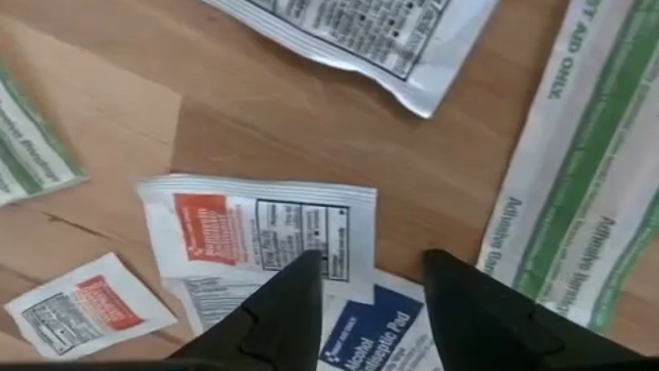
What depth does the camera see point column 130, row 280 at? 0.142m
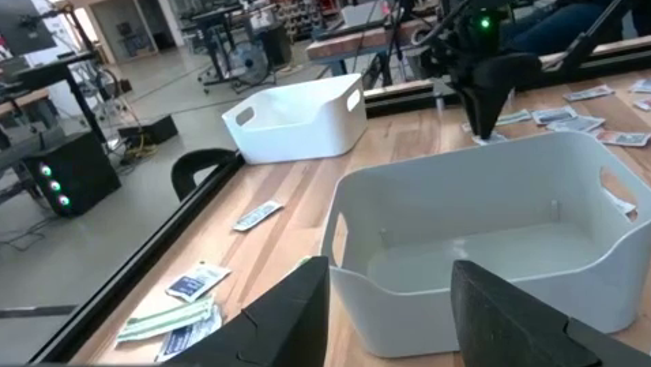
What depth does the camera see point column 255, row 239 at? 0.491m
